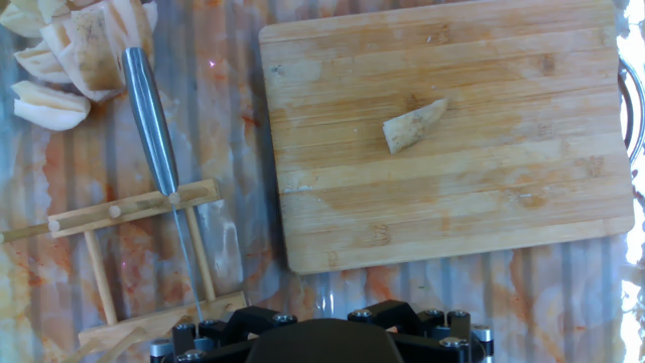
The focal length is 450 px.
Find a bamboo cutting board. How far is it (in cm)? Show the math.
Location: (511, 180)
Endpoints: (275, 151), (618, 109)
Span in pixels = sqrt((618 - 275)^2 + (151 - 109)^2) = 346 px
Real span ≈ 33.0 cm
Distance = focal length * real span / span in pixels = 450 * 33.0 / 346 = 42.9 cm
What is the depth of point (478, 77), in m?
0.432
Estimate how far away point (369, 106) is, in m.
0.429
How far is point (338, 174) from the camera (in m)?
0.429
